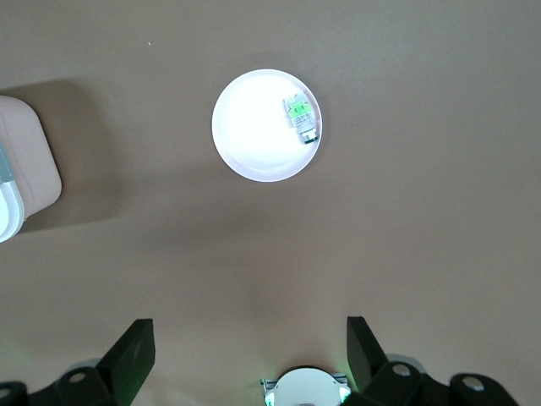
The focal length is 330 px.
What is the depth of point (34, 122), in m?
0.554
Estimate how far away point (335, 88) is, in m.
0.537
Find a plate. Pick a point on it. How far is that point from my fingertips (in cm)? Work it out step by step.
Where the fingertips would meet: at (250, 323), depth ≈ 16.4 cm
Plate: at (250, 127), depth ≈ 55.8 cm
Ahead = object depth − fingertip depth = 55.8 − 16.4 = 39.4 cm
Right of the fingertips ≈ -2.6 cm
Down from the fingertips ≈ -19.1 cm
Straight-line distance = √(ahead² + right² + down²) = √(39.4² + (-2.6)² + (-19.1)²) = 43.9 cm
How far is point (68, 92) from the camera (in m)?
0.561
